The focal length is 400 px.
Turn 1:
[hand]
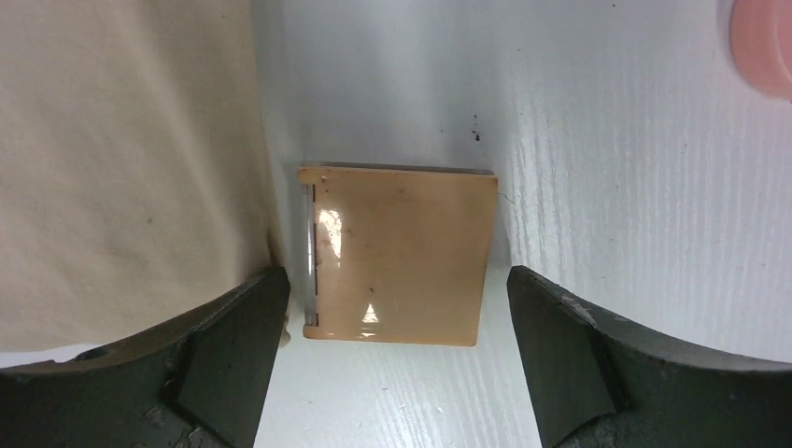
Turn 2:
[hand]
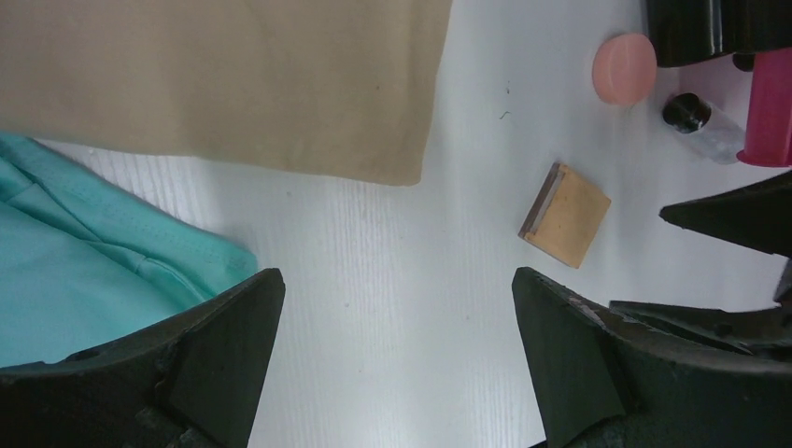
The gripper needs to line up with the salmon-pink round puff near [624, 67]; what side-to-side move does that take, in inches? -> It's 7.0 inches right.
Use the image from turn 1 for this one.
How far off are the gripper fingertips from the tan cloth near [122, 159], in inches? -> The fingertips are 3.7 inches from the tan cloth near [122, 159].
